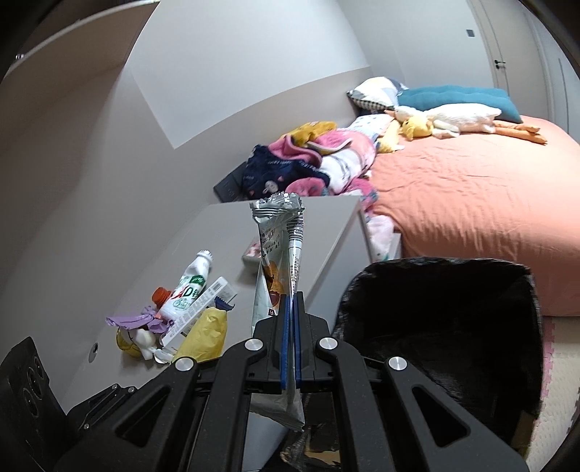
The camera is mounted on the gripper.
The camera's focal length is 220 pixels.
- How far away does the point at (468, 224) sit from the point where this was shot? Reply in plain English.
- Approximately 557 mm.
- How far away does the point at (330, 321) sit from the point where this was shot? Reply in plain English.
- Approximately 334 mm.
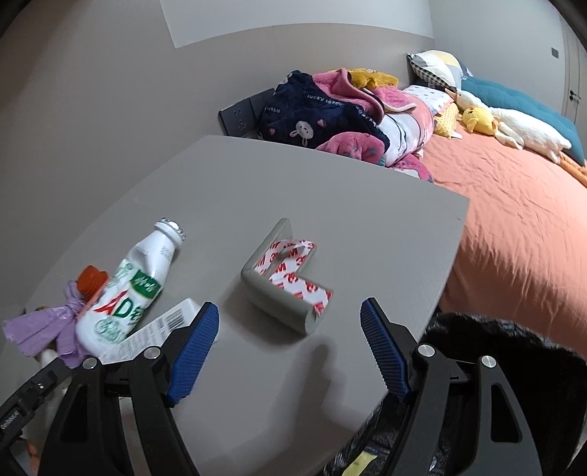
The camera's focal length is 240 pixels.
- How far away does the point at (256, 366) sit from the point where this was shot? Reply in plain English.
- Approximately 133 mm.
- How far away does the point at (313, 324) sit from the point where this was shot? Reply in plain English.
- Approximately 135 mm.
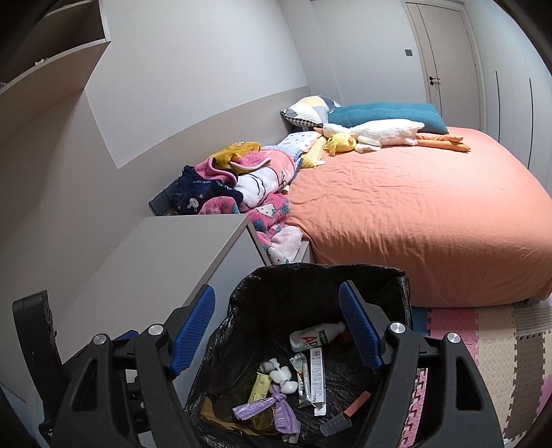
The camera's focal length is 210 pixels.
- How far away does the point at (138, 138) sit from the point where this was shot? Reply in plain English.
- Approximately 617 mm.
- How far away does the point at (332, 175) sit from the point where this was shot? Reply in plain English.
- Approximately 1082 mm.
